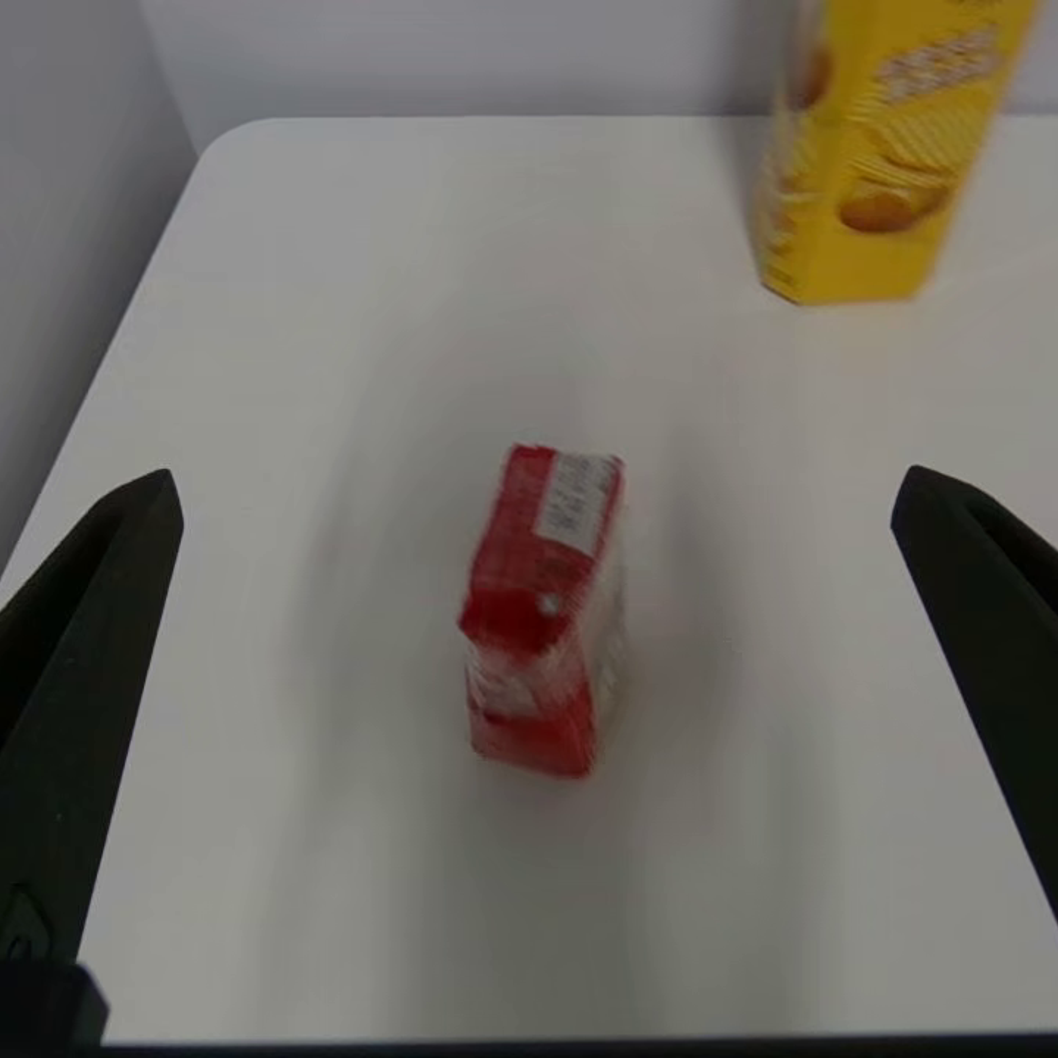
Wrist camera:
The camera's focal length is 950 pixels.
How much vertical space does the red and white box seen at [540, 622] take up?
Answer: 8.5 cm
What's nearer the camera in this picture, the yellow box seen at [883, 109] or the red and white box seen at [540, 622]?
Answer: the red and white box
